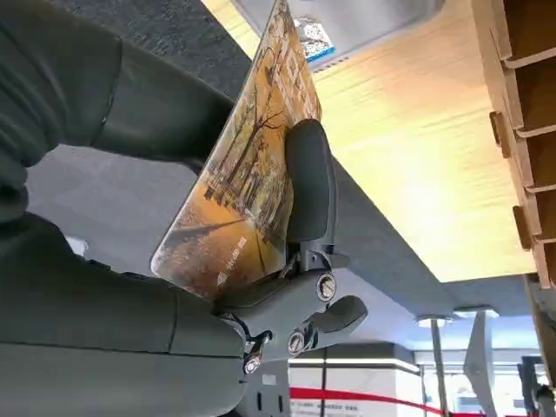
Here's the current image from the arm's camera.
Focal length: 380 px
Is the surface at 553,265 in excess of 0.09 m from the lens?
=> yes
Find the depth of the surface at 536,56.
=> about 0.113 m
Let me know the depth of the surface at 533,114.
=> about 0.127 m
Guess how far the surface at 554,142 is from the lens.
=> about 0.141 m
